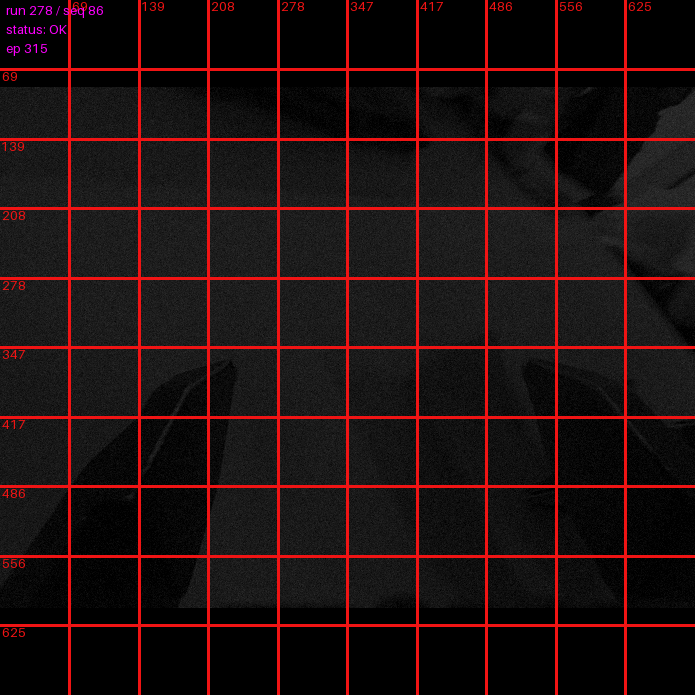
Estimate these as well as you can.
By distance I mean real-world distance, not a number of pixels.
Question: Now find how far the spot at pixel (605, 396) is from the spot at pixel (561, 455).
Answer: 1.9 cm

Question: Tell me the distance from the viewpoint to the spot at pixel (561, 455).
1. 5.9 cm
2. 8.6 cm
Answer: 2

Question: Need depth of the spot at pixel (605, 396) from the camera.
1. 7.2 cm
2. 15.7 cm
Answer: 1

